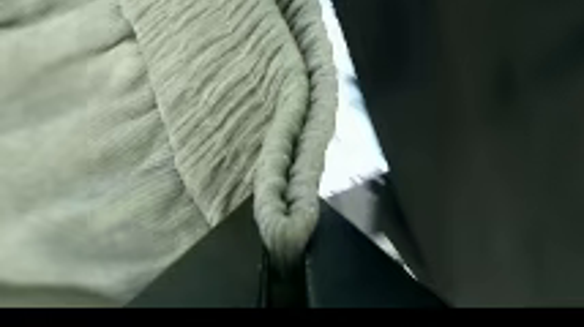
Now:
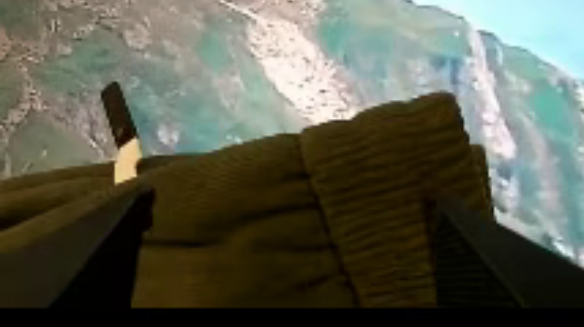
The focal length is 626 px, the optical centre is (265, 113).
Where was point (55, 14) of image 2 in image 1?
out of view
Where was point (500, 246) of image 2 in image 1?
on the gripper
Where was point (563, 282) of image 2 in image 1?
on the gripper
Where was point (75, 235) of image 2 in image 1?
on the gripper
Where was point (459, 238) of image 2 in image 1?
on the gripper
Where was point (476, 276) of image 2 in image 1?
on the gripper
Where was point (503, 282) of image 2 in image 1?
on the gripper
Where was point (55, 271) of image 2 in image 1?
on the gripper
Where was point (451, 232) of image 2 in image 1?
on the gripper
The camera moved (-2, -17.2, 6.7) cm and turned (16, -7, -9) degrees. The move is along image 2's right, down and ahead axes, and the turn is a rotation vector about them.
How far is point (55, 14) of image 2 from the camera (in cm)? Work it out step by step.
Match in image 1: out of view, so can't triangulate
Depth by eye ≈ 31.5 cm
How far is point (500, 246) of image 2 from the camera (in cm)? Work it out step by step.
Match in image 1: it moves with the camera, so can't triangulate
Depth by eye ≈ 12.7 cm
